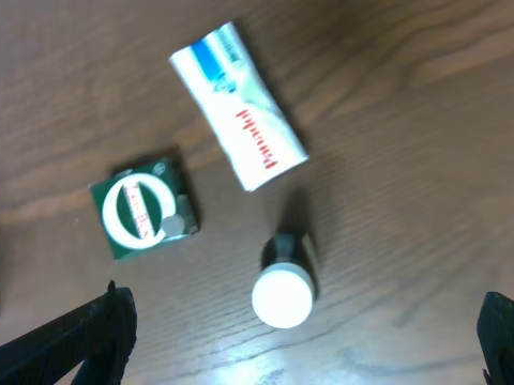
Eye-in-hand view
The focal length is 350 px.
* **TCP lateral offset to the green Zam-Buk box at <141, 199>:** 12.5 centimeters to the left
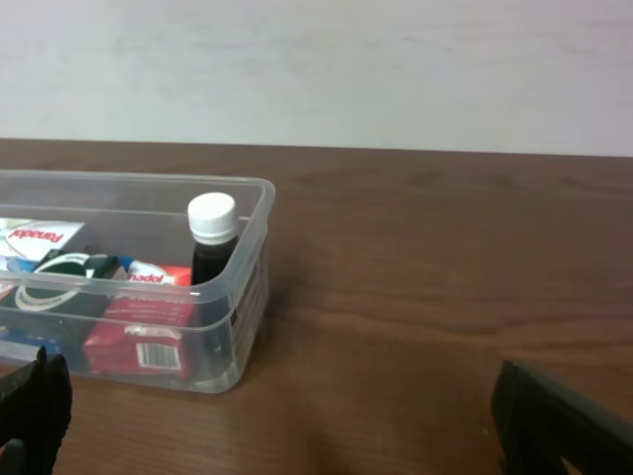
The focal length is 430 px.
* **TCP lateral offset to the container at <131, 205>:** 12.5 centimeters to the left
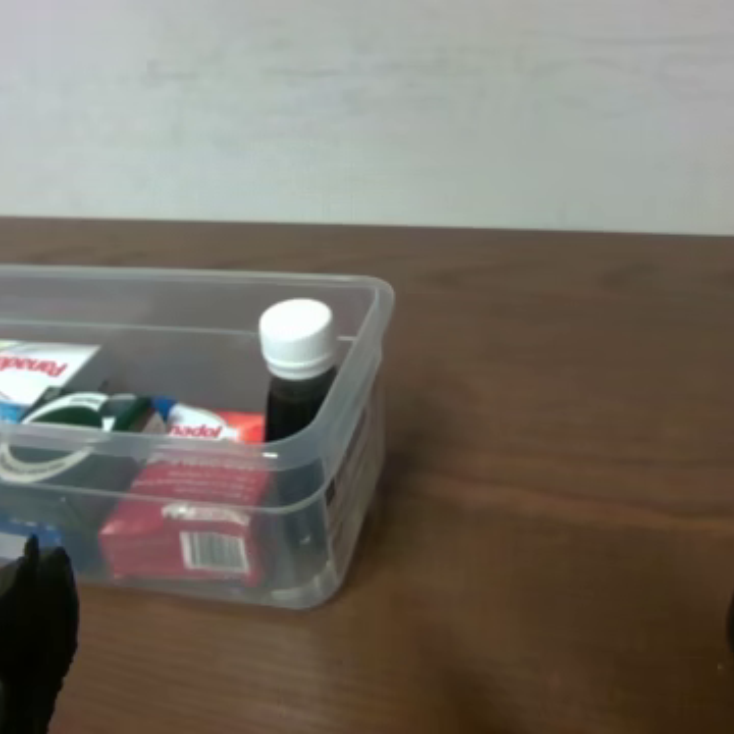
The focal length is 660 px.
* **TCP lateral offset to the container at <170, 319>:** 12.5 centimeters to the left
